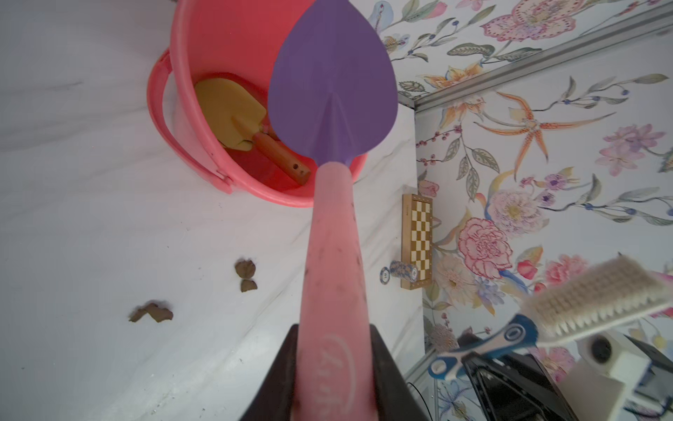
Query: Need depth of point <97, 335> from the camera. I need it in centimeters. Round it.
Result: 25
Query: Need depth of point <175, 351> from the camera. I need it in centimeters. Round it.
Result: 30
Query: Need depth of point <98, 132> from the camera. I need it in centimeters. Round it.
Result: 26
